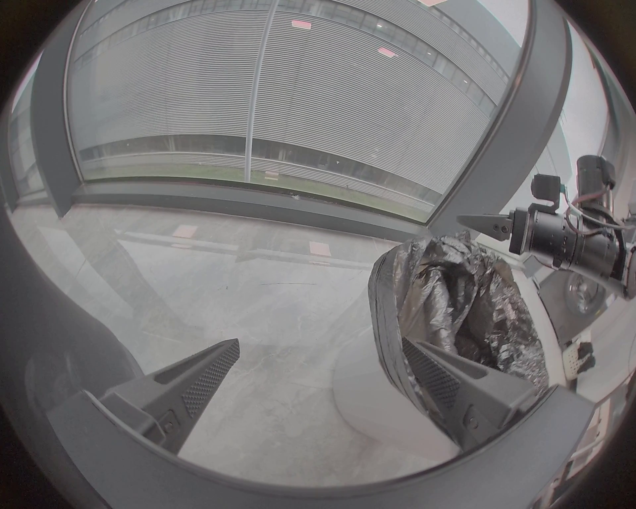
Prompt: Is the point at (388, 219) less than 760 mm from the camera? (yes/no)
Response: yes

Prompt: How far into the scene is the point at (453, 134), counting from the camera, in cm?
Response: Roughly 35.2 cm.

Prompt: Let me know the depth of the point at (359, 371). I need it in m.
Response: I'd estimate 0.263 m.

